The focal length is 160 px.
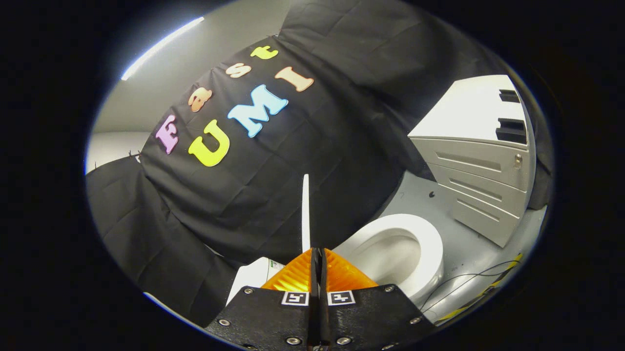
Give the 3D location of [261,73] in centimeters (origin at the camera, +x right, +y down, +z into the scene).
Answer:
(-44.9, -98.8, 93.5)

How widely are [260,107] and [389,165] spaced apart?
1.123 meters

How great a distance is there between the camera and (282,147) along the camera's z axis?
1.013m

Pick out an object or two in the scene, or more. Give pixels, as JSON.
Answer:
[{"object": "toilet lid", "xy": [306, 215]}]

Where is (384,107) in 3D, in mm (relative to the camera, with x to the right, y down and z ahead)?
(499, -645, 1025)

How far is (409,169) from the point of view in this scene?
4.164 ft

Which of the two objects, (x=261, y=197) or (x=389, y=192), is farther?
(x=389, y=192)

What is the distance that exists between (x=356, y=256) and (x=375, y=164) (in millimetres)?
903

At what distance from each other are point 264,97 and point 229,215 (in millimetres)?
983

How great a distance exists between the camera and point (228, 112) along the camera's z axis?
0.916m

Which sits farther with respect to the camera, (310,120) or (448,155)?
(310,120)

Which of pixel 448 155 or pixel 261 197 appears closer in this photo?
pixel 448 155

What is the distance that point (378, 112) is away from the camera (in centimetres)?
106.4

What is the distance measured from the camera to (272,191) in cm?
101.5

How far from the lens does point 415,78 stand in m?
0.585

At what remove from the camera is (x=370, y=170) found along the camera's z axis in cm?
116.9

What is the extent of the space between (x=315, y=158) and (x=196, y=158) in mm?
877

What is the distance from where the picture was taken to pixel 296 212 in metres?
1.052
